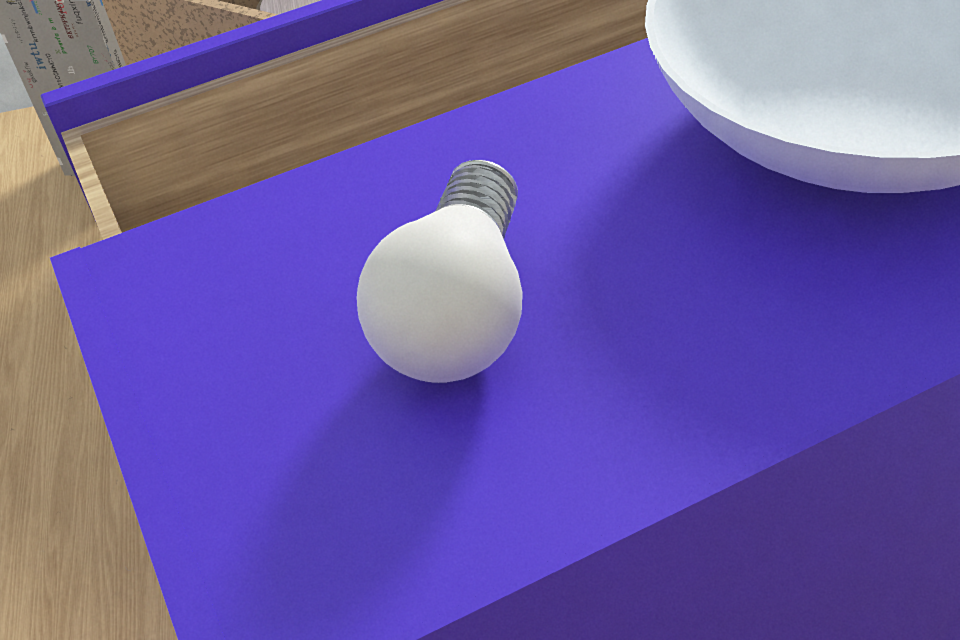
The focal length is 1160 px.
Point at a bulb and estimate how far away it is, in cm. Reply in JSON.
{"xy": [446, 282], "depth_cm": 35.2}
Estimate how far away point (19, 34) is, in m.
0.936
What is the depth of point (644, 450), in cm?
36.1
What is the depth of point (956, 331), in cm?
38.2
